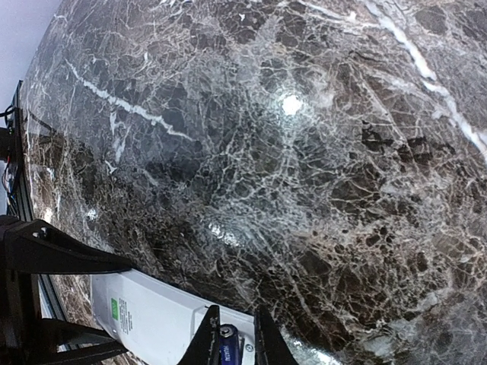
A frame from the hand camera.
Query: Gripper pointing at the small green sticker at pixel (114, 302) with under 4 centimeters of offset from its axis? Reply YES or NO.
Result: NO
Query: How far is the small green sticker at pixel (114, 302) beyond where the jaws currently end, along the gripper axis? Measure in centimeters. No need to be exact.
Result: 3 centimeters
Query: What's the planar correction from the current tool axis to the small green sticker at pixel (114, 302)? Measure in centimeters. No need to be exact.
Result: 8 centimeters left; 4 centimeters down
